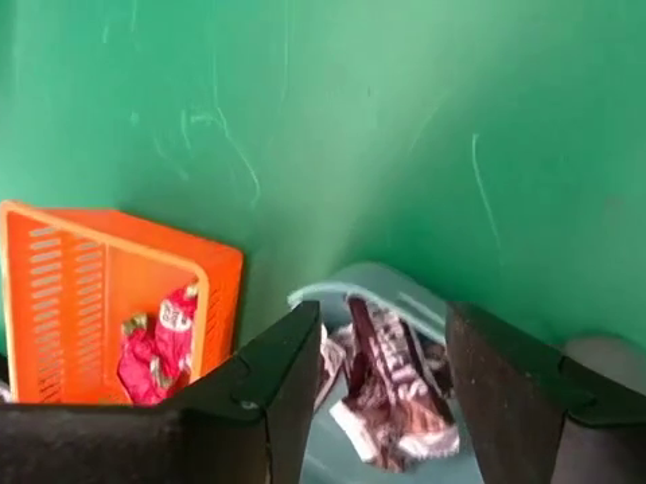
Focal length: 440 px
Estimate how far the surface at (462, 38) lies from the orange basket seen at (96, 291) in the physical scene. Reply in plain English.
Roughly 9.4 inches in a straight line.
Distance of the surface at (299, 234) relative to the surface at (280, 32)? Reply in plain English.
They're about 3.7 inches apart.
Estimate the camera's range to the orange basket seen at (96, 291). Reply in plain English.
Depth: 10.3 inches.
What distance separates the surface at (299, 234) from the camera? Reply in plain English.
Approximately 8.8 inches.
Of the surface at (420, 178) and the surface at (483, 408), which has the smaller depth? Reply in plain English.
The surface at (483, 408), by the look of it.
How far is the surface at (483, 408) located from the surface at (569, 343)? Reply in plain English.
About 5.6 inches, straight-line.
